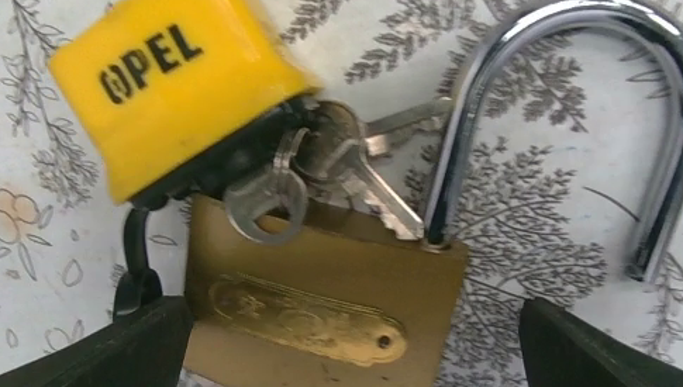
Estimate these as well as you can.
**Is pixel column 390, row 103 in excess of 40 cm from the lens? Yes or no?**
No.

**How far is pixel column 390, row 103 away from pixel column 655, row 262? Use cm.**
7.1

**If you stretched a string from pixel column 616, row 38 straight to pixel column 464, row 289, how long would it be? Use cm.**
6.7

